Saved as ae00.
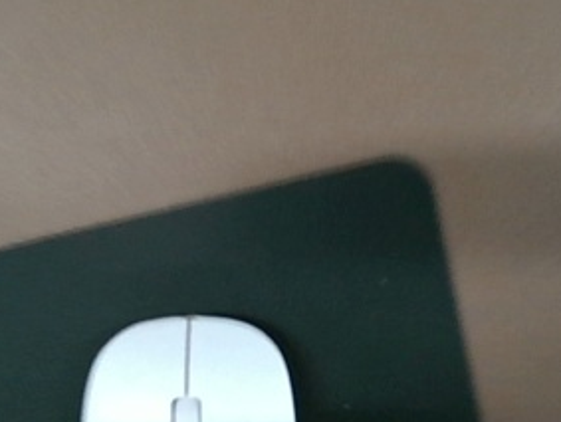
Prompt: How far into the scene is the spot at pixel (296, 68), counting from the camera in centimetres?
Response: About 20.9 cm

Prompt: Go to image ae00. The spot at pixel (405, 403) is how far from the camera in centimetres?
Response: About 21.2 cm

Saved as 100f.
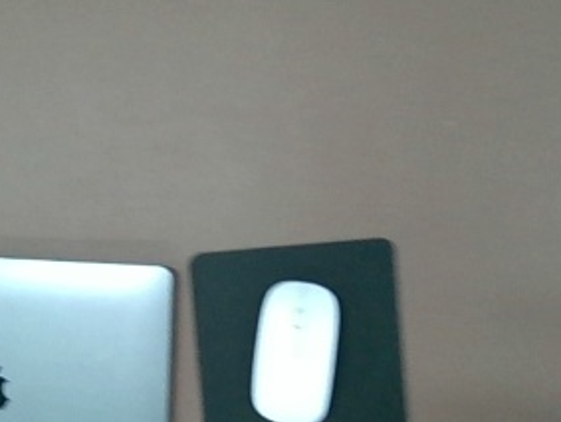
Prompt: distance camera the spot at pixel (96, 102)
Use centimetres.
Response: About 62.7 cm

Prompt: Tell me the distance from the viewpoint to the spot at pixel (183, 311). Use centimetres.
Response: About 61.7 cm

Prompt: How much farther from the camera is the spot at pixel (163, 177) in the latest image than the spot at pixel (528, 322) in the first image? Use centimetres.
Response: 41.0 cm

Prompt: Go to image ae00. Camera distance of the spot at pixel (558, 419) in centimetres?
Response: About 21.1 cm

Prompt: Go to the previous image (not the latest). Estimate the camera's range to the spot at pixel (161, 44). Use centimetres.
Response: About 21.0 cm

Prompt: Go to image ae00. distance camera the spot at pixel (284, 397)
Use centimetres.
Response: About 19.9 cm

